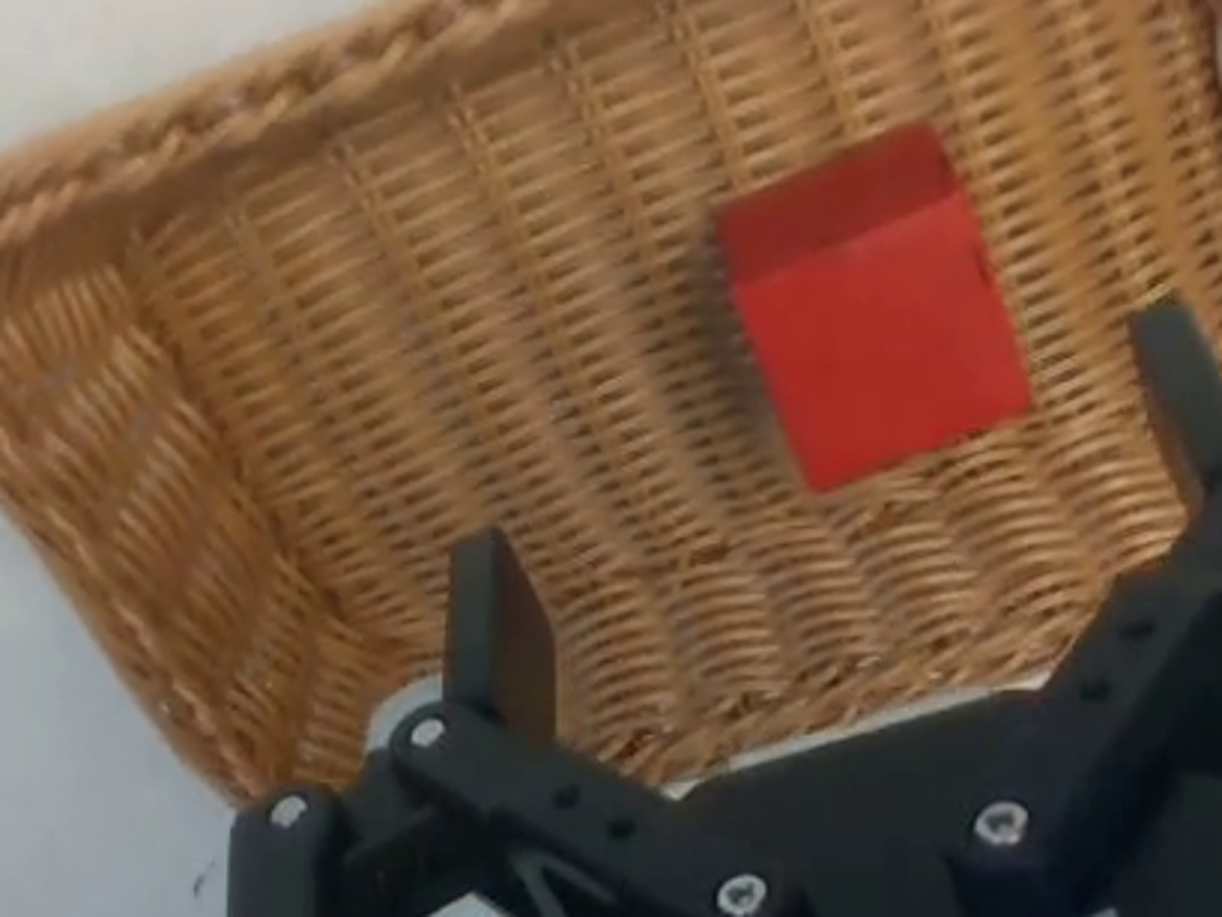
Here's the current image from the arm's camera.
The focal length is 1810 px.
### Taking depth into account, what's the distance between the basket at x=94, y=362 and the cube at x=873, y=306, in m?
0.173 meters

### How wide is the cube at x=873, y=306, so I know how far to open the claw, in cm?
4.8 centimeters

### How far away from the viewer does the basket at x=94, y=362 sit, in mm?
405 millimeters

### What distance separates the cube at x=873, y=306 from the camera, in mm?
357 millimeters

